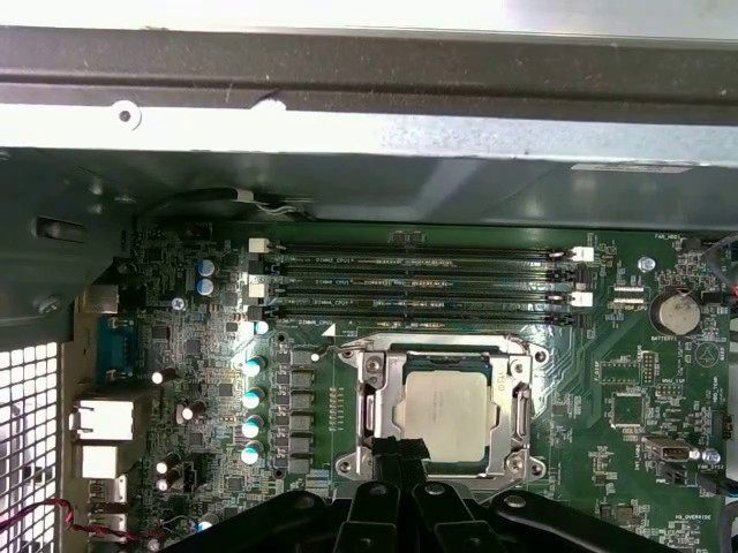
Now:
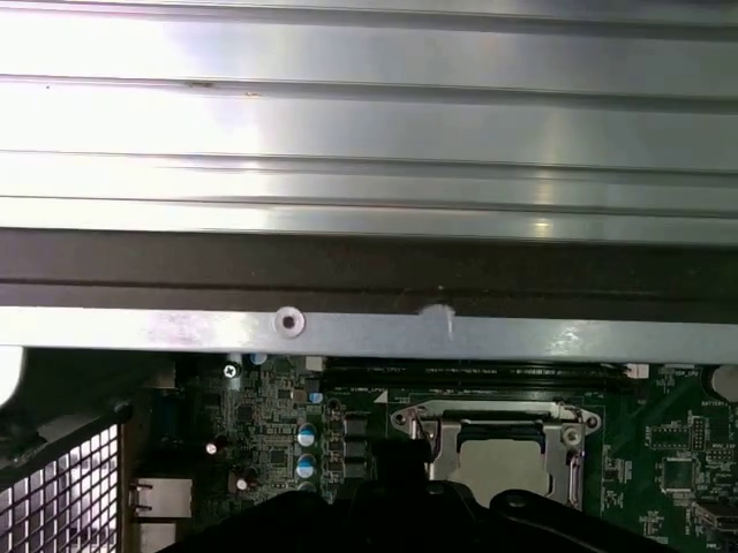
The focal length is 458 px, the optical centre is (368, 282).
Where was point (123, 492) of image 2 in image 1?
[63, 412]
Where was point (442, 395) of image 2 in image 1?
[389, 329]
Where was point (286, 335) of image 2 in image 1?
[122, 130]
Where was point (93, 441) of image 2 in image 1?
[27, 352]
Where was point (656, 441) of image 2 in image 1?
[605, 376]
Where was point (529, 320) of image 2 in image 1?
[361, 115]
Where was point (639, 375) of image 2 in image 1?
[583, 302]
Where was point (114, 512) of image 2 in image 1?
[53, 430]
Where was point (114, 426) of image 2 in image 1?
[53, 344]
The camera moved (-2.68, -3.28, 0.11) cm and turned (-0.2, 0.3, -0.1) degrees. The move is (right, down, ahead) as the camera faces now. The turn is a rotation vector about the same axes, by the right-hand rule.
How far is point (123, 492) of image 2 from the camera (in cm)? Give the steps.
Match in image 1: (63, 412)
Lens distortion: small
Corrected for the turn = (63, 412) rotated by (0.2, -0.3, 0.1) degrees = (60, 410)
Shift in y = 410 - 492 = -82 px
Pixels from centre = 410 - 282 = 128 px
Depth = (focal length · move down - pixels from centre · move ahead) / shift = (458 · (-3.28) - 128 · 0.11) / (-82) = (-1502.24 - 14.08) / (-82) = -1516.32 / (-82) = 18.5 cm
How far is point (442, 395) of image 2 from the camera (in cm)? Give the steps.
Match in image 1: (389, 329)
Lens distortion: small
Corrected for the turn = (389, 329) rotated by (0.2, -0.3, 0.1) degrees = (387, 327)
Shift in y = 327 - 395 = -68 px
Pixels from centre = 327 - 282 = 45 px
Depth = (focal length · move down - pixels from centre · move ahead) / shift = (458 · (-3.28) - 45 · 0.11) / (-68) = (-1502.24 - 4.95) / (-68) = -1507.19 / (-68) = 22.2 cm
